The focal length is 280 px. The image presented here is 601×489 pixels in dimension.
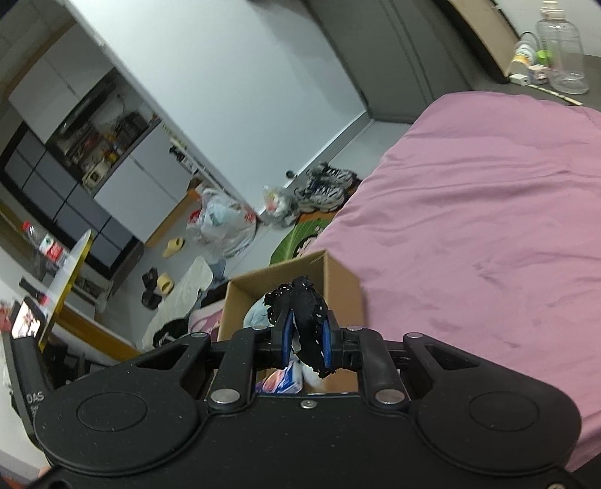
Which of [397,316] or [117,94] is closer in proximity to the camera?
[397,316]

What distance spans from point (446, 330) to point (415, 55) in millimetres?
1167

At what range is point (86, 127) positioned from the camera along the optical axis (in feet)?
5.710

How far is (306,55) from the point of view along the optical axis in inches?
45.89

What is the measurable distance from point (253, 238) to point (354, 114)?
0.893 m

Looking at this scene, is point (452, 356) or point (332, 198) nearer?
point (452, 356)

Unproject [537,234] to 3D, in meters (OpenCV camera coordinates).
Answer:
(0.267, -0.015, 0.248)

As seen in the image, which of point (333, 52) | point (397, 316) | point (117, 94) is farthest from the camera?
point (117, 94)

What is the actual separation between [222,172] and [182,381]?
4.082 feet

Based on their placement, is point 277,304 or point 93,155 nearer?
point 277,304

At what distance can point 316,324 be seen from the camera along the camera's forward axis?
12.6 cm

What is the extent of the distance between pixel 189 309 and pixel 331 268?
4.005ft

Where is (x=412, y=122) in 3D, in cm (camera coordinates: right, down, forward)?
(53.5, -64.8, 127.8)

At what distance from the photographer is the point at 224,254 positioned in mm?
1375

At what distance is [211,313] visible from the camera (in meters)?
1.051

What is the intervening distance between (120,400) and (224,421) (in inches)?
1.00

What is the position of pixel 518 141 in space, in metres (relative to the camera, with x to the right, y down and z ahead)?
(0.327, -0.167, 0.325)

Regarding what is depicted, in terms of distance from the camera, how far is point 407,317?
11.77 inches

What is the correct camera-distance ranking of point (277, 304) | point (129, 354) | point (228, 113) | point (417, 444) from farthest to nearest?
point (228, 113)
point (129, 354)
point (277, 304)
point (417, 444)

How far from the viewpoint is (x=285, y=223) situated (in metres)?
1.283

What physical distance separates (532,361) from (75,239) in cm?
313.8

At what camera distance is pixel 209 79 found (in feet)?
3.224

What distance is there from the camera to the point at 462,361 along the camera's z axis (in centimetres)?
7.0
